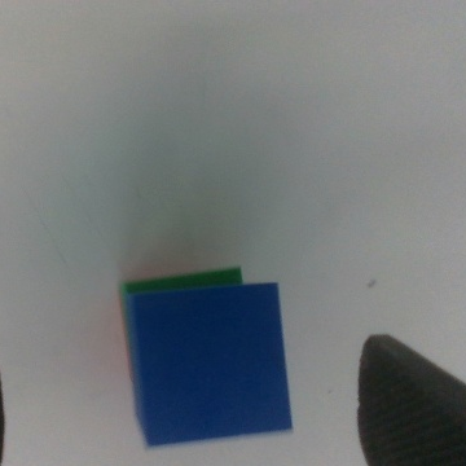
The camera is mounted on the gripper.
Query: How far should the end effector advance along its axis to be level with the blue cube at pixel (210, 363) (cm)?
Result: 7.9
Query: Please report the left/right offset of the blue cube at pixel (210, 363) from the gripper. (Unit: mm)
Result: right 13
